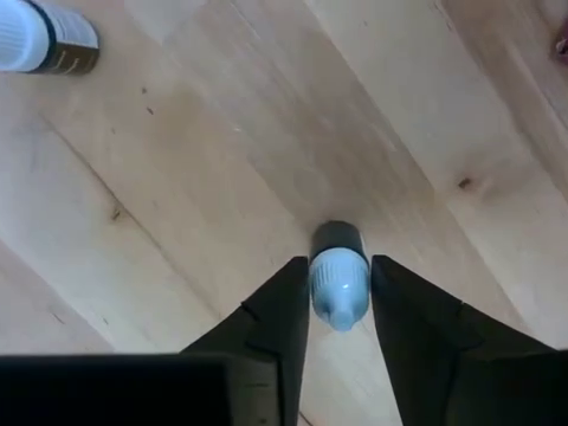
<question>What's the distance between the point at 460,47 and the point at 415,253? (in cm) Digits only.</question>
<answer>6.8</answer>
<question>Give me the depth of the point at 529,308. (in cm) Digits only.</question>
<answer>13.6</answer>
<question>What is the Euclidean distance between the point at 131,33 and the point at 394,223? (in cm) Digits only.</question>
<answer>10.3</answer>
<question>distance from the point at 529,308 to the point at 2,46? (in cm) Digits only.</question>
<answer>17.5</answer>
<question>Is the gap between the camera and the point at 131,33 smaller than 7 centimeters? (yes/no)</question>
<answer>no</answer>
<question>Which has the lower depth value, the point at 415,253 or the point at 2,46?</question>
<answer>point at 2,46</answer>
